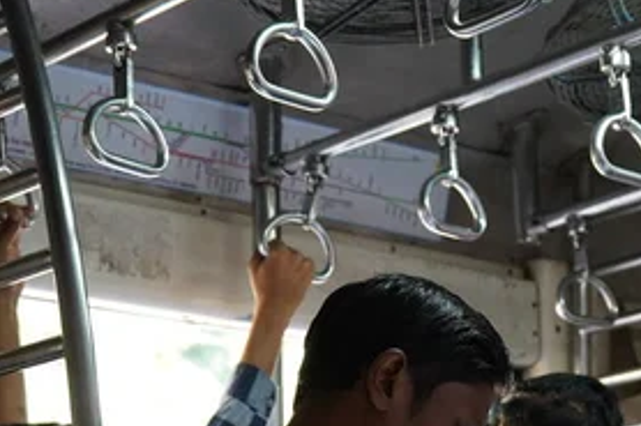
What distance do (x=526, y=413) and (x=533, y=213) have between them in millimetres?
1774

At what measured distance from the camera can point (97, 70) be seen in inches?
192

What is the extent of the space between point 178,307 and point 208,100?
23.6 inches

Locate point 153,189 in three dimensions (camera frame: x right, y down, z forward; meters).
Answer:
(-0.45, -0.06, 4.92)

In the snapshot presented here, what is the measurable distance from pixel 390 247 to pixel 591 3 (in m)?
1.63

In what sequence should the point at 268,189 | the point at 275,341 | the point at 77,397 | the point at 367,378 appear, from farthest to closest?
the point at 268,189 → the point at 275,341 → the point at 77,397 → the point at 367,378

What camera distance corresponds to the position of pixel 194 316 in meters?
4.93

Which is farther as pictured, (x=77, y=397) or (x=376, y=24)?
(x=376, y=24)

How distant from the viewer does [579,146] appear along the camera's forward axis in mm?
5718

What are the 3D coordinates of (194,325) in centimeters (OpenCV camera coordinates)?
(-35, 31, 502)

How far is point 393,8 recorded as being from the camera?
365 cm

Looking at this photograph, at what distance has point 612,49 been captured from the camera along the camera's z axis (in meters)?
3.57

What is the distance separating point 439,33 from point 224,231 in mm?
1118

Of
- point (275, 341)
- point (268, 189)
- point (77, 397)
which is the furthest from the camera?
point (268, 189)

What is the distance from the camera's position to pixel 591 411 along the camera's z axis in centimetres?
353

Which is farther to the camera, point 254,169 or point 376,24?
point 254,169

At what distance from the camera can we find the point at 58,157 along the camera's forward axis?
312cm

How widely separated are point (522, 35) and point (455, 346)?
2.65 m

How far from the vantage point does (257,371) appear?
3.57m

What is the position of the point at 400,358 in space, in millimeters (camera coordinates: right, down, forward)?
(106, 193, 2418)

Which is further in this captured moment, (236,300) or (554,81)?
(236,300)

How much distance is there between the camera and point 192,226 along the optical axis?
4950 millimetres

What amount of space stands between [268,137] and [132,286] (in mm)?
529
